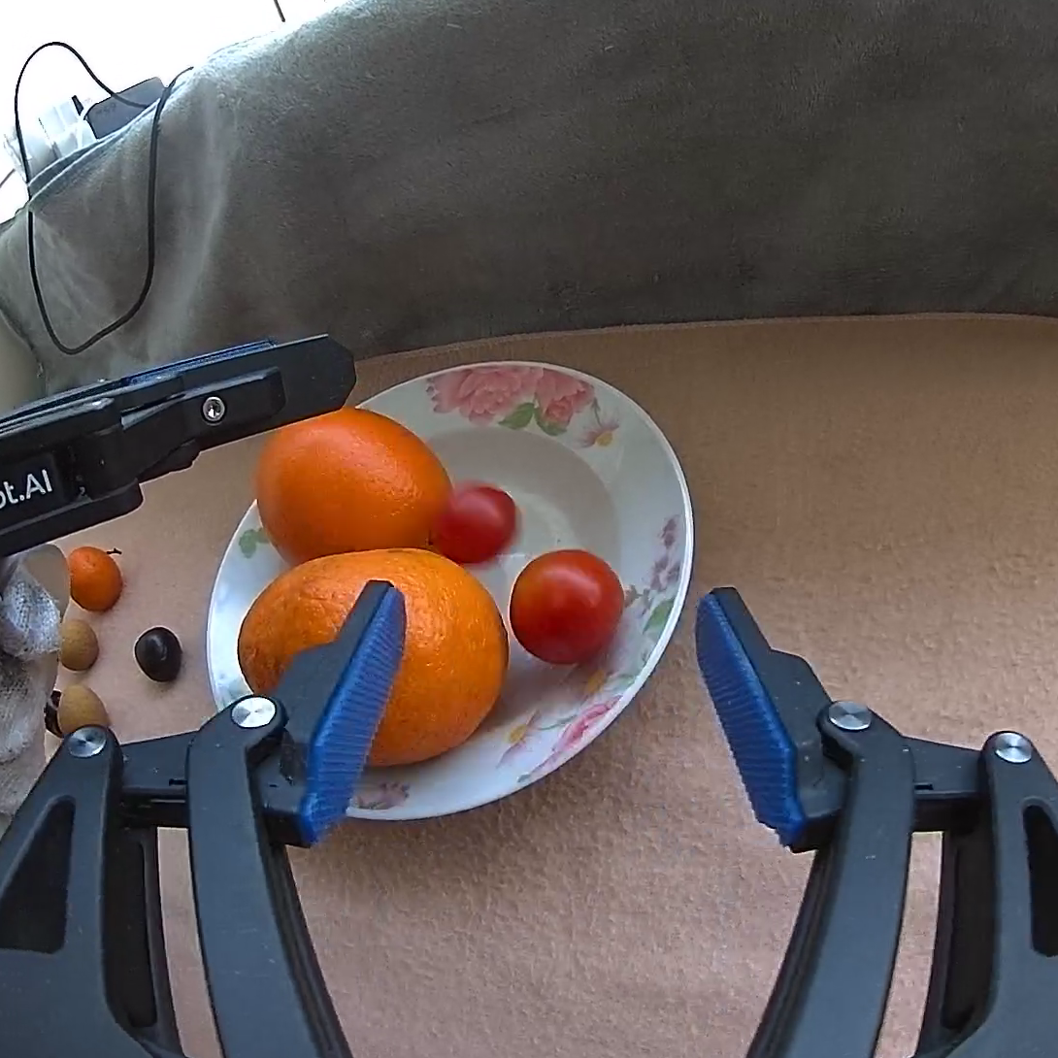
- Ignore everything else; how wide is the red tomato at column 566, row 604? (in mm)
- ~29 mm.
- whats closer to the camera the floral white plate or the red tomato at column 566, row 604
- The red tomato.
- What's the spatial distance between the red tomato at column 566, row 604 and the floral white plate at column 592, row 477? (in mm)
- ~69 mm.
